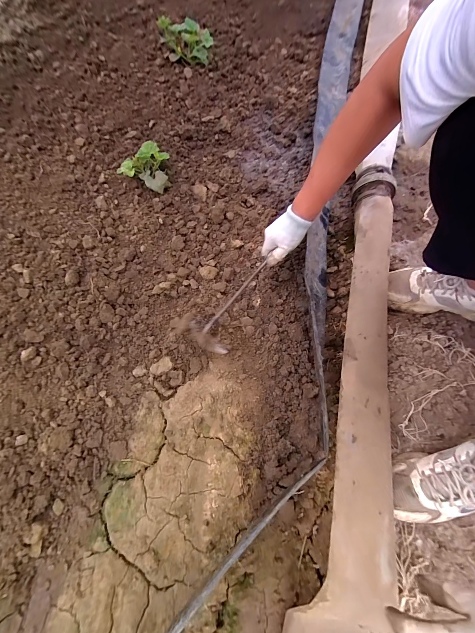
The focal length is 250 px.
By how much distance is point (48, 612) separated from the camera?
0.435 m

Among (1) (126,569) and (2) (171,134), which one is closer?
(1) (126,569)

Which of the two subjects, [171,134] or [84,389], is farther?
[171,134]

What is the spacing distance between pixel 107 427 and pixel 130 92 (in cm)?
101.4

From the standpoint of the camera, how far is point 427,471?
0.400 m

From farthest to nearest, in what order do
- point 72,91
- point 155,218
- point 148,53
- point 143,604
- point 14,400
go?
1. point 148,53
2. point 72,91
3. point 155,218
4. point 14,400
5. point 143,604

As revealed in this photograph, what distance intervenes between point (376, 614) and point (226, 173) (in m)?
0.954

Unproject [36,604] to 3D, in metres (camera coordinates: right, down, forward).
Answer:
(-0.369, 0.528, 0.439)

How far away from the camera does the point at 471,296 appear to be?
0.459 m

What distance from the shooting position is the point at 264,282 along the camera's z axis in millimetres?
611

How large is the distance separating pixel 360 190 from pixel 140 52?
0.885m

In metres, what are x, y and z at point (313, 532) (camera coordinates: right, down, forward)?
(0.140, 0.402, 0.454)

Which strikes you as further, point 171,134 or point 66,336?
point 171,134

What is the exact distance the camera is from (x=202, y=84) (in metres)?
0.871

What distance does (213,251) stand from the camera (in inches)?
25.64

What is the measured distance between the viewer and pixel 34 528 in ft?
1.522

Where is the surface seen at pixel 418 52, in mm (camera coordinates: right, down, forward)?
(174, -255, 243)

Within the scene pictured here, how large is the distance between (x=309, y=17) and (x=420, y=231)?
111.1cm

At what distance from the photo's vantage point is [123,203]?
0.694 metres

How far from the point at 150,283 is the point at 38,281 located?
10.47 inches

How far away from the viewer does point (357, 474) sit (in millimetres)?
373

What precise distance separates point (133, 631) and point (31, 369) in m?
0.533

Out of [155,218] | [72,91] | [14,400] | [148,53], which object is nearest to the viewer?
[14,400]
